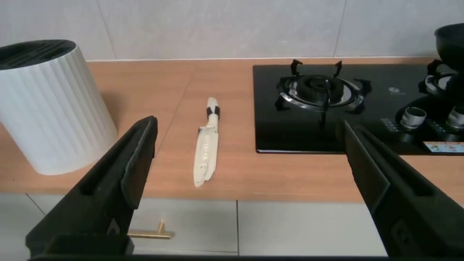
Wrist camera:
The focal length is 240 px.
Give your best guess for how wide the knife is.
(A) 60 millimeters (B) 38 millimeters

B

